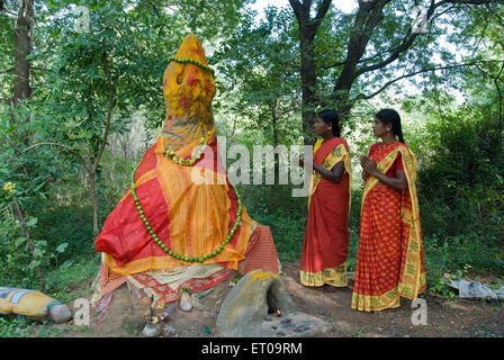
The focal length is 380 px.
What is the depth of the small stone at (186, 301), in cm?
342.0
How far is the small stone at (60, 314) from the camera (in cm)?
333.6
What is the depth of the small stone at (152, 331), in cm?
310.5
